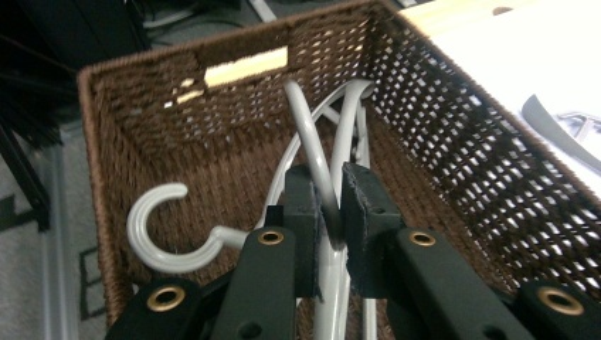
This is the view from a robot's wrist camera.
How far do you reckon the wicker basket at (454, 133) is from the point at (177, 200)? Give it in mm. 258 millimeters
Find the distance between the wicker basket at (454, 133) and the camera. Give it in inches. 10.2 inches
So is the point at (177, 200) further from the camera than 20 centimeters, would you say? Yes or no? yes
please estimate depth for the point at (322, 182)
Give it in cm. 9.5 centimeters
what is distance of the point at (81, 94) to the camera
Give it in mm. 208 millimeters
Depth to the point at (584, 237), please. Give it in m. 0.187 meters
